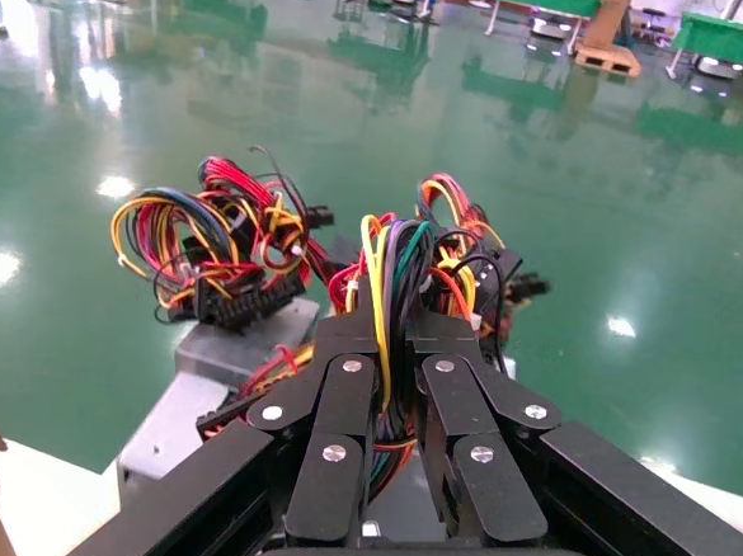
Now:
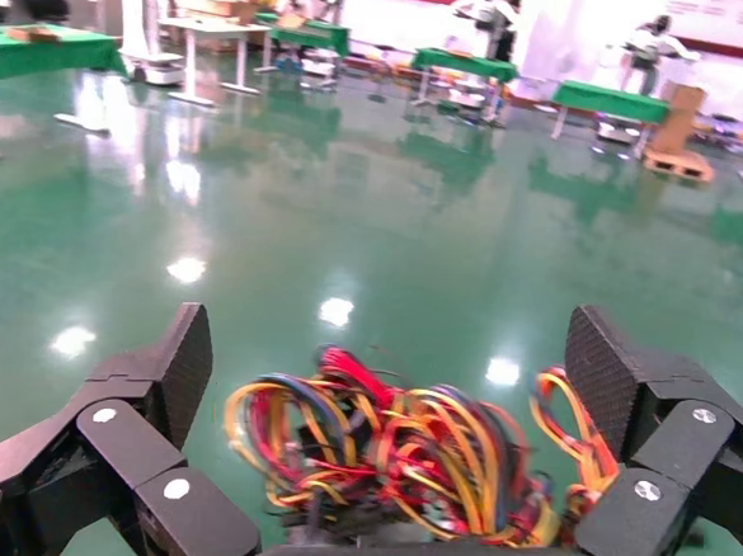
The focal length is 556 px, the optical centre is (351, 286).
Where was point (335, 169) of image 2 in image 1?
[266, 73]
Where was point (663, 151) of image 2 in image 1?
[594, 46]
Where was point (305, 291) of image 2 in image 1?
hidden
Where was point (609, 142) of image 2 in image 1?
[542, 39]
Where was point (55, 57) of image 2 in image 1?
out of view
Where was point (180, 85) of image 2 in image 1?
out of view
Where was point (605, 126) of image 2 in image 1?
[538, 21]
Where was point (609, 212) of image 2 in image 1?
[541, 111]
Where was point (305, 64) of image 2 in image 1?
out of view
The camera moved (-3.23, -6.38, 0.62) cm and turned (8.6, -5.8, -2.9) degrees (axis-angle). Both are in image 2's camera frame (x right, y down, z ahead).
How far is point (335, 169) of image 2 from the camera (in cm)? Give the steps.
Same point in image 1: (266, 73)
Lens distortion: small
With the camera's turn undone = (266, 73) rotated by (-8.6, 5.8, 2.9) degrees = (334, 163)
Parallax in y = 163 - 169 = -6 px, too small to triangulate
Depth ≈ 403.1 cm
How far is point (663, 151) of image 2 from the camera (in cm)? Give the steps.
Same point in image 1: (594, 46)
Lens distortion: small
With the camera's turn undone = (594, 46) rotated by (-8.6, 5.8, 2.9) degrees = (660, 144)
Parallax in y = 144 - 151 = -7 px, too small to triangulate
Depth ≈ 611.6 cm
